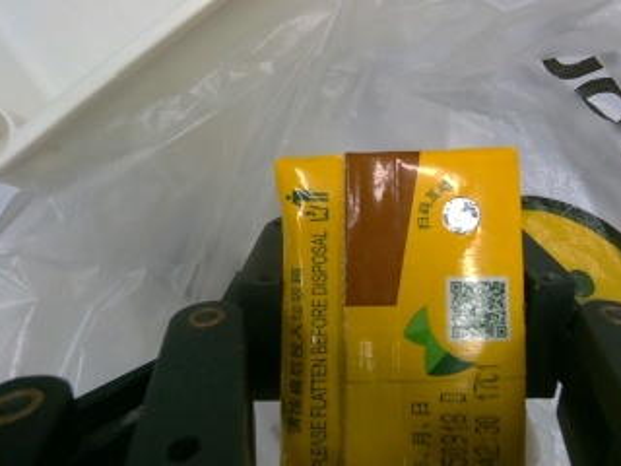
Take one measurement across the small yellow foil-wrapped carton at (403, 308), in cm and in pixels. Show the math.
True span ≈ 4.3 cm
Edge pixels: (285, 310), (523, 306)
Span in pixels = √((523 − 285)² + (310 − 306)²) = 238 px
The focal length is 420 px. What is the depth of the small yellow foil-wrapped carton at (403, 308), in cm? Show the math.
Depth = focal length × true span / span in pixels = 420 × 4.3 / 238 = 7.6 cm
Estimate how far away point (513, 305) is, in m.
0.075
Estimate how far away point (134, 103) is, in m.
0.117
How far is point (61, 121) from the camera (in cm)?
10.9
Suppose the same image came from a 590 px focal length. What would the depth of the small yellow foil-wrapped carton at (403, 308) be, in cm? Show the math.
Depth = focal length × true span / span in pixels = 590 × 4.3 / 238 = 10.7 cm
